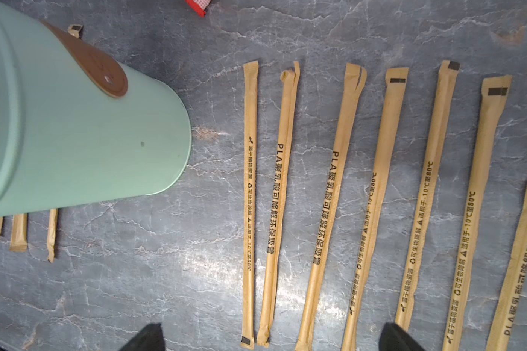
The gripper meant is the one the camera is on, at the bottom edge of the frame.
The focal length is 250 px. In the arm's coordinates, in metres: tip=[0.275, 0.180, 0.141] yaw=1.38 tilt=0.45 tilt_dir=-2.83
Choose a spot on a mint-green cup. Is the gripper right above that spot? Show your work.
Mint-green cup: pixel (20, 139)
Spot straight below the gripper: (303, 249)
Error right in the picture ≈ -0.107 m
Error up in the picture ≈ 0.071 m
Picture right, in the arm's axes = (cos(yaw), sin(yaw)) = (cos(1.38), sin(1.38)) = (0.190, 0.982)
Picture up, in the arm's axes = (-sin(yaw), cos(yaw)) = (-0.982, 0.190)
Move = error right × picture right + error up × picture up = -0.107 × (0.190, 0.982) + 0.071 × (-0.982, 0.190) = (-0.090, -0.092) m
Goal = tip + move = (0.275, 0.180) + (-0.090, -0.092) = (0.185, 0.088) m
Length of the move = √((-0.090)² + (-0.092)²) = 0.129 m
Lined up (within 0.02 m)? 0.129 ≥ 0.02, so no
